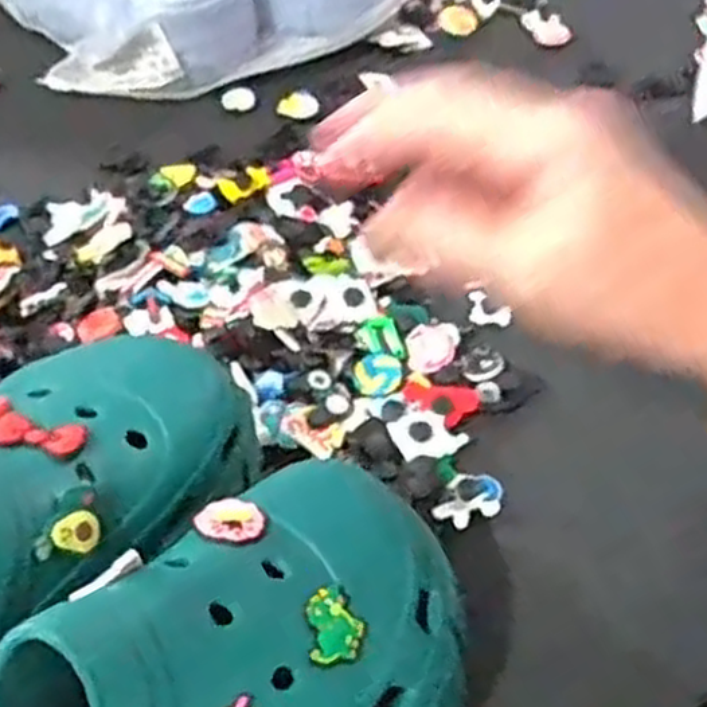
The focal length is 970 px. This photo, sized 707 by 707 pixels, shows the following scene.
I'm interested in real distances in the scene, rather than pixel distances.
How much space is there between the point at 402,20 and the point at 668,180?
516mm

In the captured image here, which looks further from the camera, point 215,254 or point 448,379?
point 215,254

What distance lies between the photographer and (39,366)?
0.413 m

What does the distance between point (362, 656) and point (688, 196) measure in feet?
0.612

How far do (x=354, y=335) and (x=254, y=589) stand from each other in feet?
0.734

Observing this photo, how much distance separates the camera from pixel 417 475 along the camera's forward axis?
461mm

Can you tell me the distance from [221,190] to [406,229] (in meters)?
0.323

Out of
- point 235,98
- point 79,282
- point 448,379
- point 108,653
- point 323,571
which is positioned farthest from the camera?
point 235,98

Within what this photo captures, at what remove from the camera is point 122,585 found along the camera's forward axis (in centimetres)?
31.4

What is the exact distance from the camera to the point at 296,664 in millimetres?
318

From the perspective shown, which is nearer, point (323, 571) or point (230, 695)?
point (230, 695)

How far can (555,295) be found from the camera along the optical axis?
0.302 metres

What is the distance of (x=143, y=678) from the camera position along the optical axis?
11.76 inches

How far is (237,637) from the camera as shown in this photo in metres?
0.315

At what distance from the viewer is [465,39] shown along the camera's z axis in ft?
2.517

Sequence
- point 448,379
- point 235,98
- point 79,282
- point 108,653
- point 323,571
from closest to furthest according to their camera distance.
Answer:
1. point 108,653
2. point 323,571
3. point 448,379
4. point 79,282
5. point 235,98

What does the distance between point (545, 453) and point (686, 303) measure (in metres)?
0.218

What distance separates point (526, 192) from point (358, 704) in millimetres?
178

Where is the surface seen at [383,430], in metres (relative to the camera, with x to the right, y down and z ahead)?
(0.015, 0.039, 0.476)

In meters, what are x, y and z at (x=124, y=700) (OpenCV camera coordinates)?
(-0.072, 0.109, 0.295)

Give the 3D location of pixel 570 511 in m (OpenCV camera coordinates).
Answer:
(0.116, 0.084, 0.505)

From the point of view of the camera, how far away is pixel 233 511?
0.344 meters

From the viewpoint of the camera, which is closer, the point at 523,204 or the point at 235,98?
the point at 523,204
